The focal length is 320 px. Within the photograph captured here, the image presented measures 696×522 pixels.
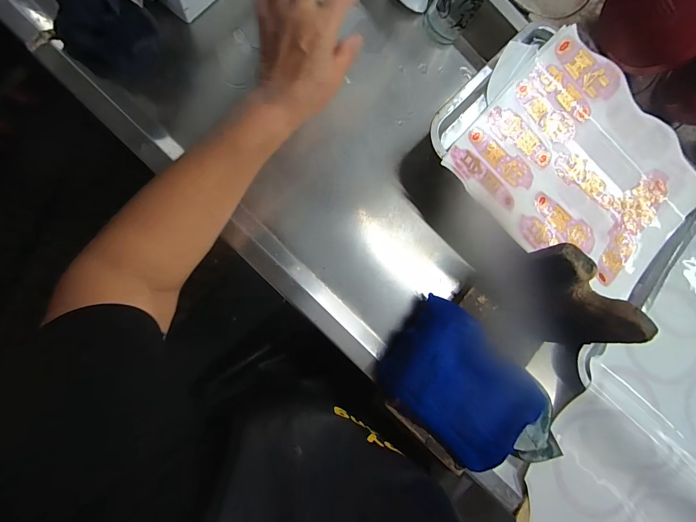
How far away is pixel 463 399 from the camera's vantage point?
0.353 m

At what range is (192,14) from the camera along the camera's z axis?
388mm

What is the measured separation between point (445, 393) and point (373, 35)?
1.560 ft

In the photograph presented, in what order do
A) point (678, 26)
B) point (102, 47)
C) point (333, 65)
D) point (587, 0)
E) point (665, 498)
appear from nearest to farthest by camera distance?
1. point (333, 65)
2. point (102, 47)
3. point (678, 26)
4. point (665, 498)
5. point (587, 0)

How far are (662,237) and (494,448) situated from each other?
1.155 feet

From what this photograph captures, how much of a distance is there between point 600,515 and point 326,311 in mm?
449

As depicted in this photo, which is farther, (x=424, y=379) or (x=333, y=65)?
(x=424, y=379)

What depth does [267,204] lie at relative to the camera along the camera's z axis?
0.389 meters

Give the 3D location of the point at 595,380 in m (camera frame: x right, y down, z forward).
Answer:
(0.336, 0.163, 0.433)

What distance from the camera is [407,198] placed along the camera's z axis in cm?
41.5

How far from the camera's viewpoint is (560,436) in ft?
1.368

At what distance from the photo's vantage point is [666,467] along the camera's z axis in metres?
0.430

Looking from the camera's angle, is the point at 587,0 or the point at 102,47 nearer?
the point at 102,47

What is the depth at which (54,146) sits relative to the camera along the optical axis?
843 millimetres

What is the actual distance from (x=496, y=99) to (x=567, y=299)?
0.831ft

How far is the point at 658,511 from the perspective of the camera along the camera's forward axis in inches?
16.81

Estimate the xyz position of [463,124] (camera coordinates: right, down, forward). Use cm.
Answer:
(13.9, -16.4, 38.1)

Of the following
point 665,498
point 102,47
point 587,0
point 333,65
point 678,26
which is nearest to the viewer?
point 333,65

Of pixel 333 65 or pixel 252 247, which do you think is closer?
pixel 333 65

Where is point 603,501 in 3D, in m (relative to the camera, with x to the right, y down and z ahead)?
(0.335, 0.315, 0.420)

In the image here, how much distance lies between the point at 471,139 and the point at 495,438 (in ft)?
1.125

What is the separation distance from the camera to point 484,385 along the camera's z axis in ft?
1.190

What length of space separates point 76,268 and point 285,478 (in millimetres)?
223
